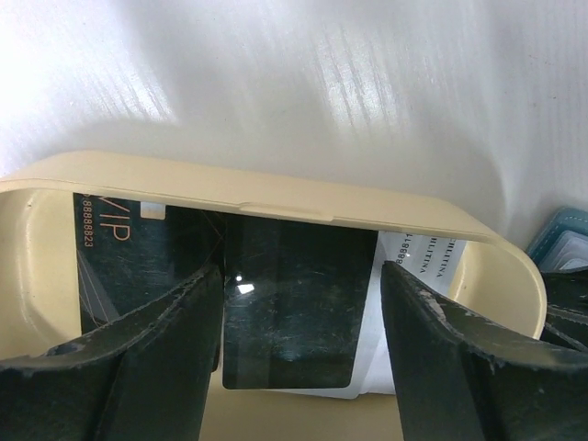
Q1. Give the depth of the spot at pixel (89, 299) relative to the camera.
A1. about 0.149 m

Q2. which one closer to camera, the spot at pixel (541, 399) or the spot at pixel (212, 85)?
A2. the spot at pixel (541, 399)

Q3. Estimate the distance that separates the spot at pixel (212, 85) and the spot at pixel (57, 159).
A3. about 0.053 m

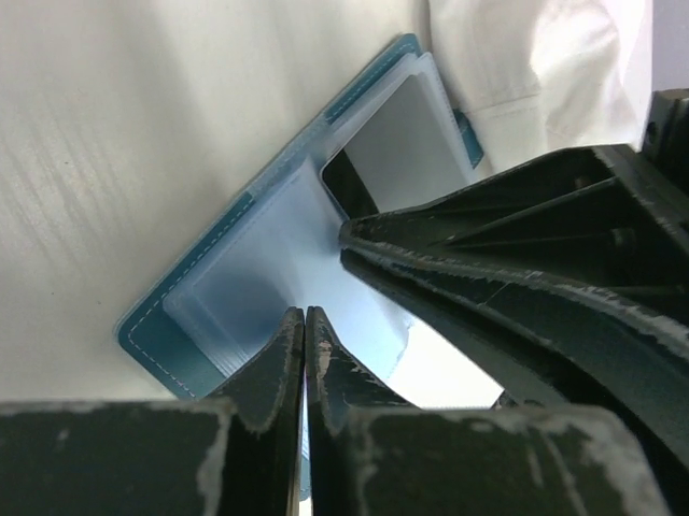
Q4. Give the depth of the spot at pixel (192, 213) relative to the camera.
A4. about 0.133 m

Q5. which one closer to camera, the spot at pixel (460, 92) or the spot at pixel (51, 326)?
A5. the spot at pixel (51, 326)

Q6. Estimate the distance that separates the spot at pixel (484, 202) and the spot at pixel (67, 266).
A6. about 0.122 m

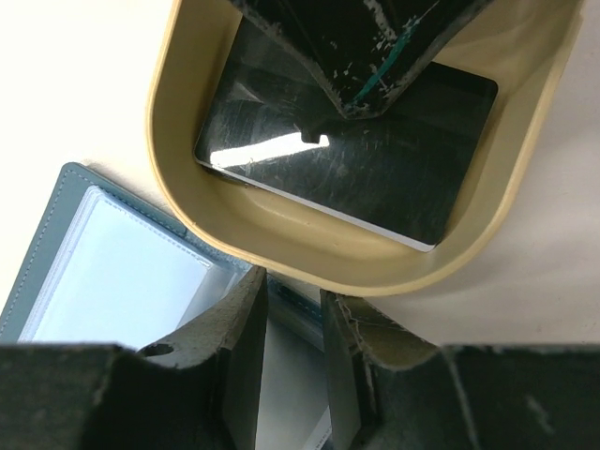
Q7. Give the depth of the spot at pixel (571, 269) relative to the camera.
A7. about 0.138 m

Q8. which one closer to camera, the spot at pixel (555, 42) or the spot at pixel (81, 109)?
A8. the spot at pixel (555, 42)

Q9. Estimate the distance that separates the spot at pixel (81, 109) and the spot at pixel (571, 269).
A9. about 0.195 m

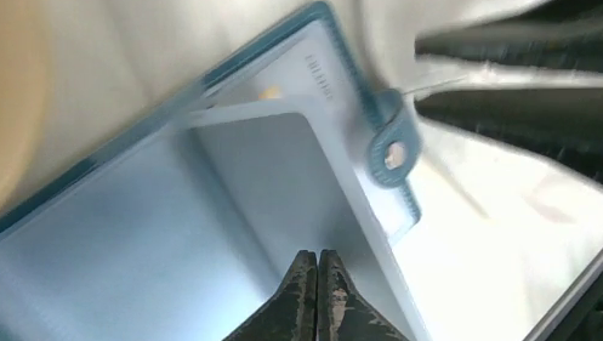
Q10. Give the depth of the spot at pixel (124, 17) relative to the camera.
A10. about 0.155 m

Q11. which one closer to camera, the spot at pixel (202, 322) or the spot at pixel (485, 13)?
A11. the spot at pixel (202, 322)

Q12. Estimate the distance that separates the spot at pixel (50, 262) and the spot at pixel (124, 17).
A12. about 0.072 m

